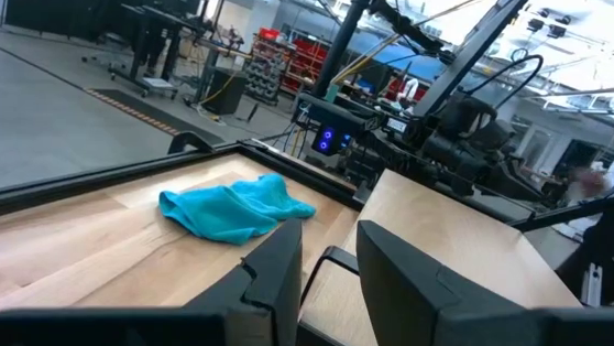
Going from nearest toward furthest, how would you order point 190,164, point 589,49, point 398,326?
point 398,326, point 190,164, point 589,49

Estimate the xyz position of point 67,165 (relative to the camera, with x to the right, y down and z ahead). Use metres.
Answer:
(-1.686, -0.050, 2.447)

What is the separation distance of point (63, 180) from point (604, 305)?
0.952m

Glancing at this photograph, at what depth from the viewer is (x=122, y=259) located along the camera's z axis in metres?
0.380

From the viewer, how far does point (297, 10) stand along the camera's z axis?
17.998ft

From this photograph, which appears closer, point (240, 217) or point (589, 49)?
point (240, 217)

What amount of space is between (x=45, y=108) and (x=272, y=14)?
3.643 meters

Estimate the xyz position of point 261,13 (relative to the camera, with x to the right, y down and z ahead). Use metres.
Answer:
(-0.732, -2.545, 5.660)

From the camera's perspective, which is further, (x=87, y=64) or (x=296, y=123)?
(x=87, y=64)

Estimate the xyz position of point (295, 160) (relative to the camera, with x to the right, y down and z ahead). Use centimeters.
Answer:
(-3.0, -3.3, 92.7)

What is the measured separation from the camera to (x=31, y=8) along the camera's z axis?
4593mm

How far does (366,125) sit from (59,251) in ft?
3.160

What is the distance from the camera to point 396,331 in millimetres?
76

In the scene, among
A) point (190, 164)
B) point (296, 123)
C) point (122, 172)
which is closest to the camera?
point (122, 172)

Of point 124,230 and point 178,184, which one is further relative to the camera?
point 178,184

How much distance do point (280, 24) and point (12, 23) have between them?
363.6cm

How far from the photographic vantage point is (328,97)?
1.350m

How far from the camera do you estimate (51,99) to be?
336.4 cm

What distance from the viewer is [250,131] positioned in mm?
4897

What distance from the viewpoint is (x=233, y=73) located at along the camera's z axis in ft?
16.949

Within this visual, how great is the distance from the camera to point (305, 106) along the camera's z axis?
4.284 feet

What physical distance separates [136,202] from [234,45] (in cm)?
543.6

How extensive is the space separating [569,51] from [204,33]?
5057 mm
